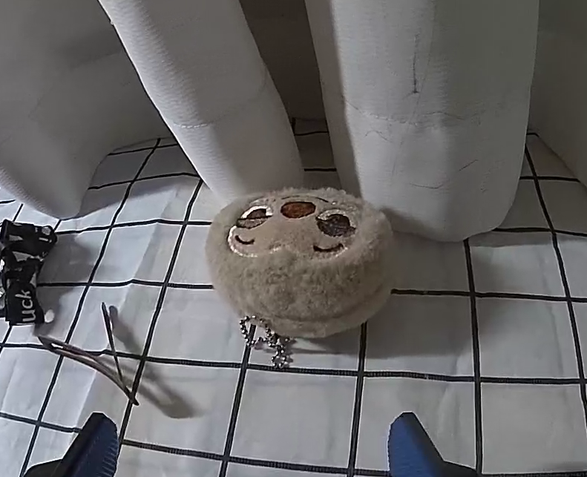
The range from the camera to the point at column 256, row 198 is 8 in.
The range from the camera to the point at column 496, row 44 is 5 in.
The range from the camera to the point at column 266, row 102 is 7 in.
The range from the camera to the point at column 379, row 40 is 6 in.
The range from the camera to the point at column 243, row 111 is 7 in.
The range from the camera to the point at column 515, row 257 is 8 in.
